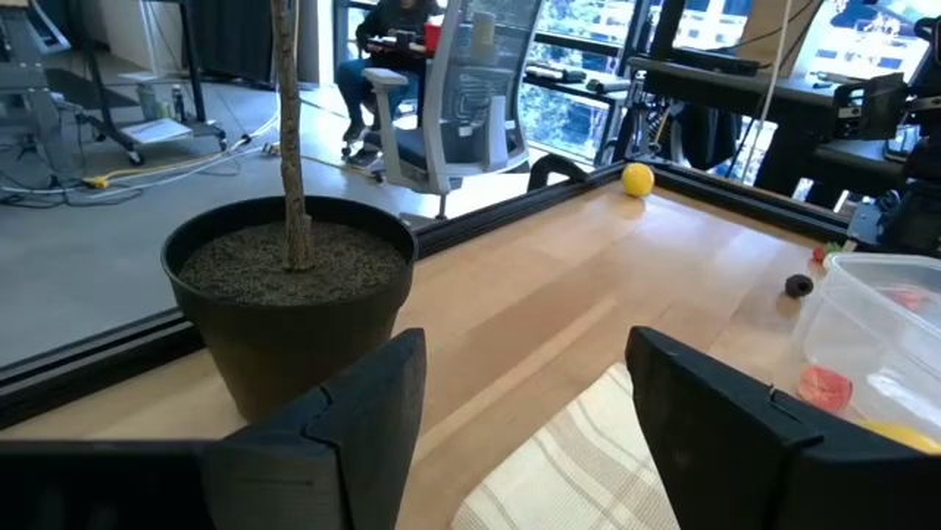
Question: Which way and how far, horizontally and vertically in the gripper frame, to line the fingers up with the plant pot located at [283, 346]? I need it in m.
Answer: Left: 0.092 metres, then down: 0.044 metres.

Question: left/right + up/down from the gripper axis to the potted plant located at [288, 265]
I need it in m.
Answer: Left: 0.101 metres, then down: 0.021 metres.

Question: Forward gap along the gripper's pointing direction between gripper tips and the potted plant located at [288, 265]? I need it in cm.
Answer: 12.0 centimetres.

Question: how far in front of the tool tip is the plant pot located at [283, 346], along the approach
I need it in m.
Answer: 0.082 metres.

